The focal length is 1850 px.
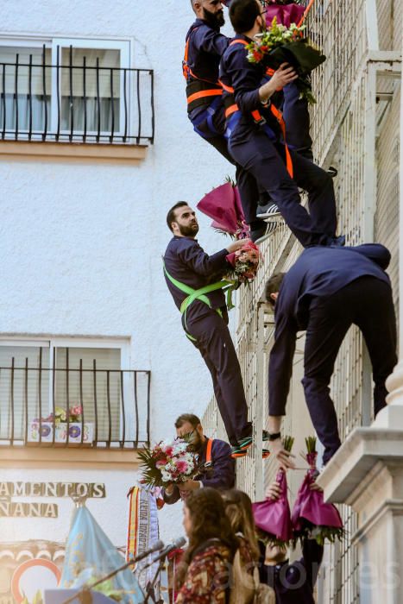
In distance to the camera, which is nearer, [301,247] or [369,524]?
[369,524]

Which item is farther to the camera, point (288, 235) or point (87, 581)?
point (288, 235)

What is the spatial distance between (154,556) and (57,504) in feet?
23.8

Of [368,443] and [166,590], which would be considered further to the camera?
[166,590]

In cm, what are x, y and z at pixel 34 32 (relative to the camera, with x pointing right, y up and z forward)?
(-211, 342, 2342)

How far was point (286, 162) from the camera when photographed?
12641mm

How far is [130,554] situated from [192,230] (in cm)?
267

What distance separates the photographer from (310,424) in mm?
16562

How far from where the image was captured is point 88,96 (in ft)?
76.8

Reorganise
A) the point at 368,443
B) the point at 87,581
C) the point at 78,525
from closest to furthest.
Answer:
the point at 368,443
the point at 87,581
the point at 78,525

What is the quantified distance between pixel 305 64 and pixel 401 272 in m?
2.29

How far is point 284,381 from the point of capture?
449 inches

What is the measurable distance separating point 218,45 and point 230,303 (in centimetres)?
233

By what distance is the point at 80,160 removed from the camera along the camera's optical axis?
2277 centimetres

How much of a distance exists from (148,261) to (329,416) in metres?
11.8

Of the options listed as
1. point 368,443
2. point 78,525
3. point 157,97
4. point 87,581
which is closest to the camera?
point 368,443

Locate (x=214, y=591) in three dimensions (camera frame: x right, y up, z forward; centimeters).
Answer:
(7, -150, 955)

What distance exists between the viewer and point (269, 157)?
12.6 metres

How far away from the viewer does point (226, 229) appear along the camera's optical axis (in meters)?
14.8

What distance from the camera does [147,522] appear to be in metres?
14.9

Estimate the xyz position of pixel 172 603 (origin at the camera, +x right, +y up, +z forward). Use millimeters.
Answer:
(-210, -2156, 13211)

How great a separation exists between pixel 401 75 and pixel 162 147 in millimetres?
11322

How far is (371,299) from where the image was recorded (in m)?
10.8
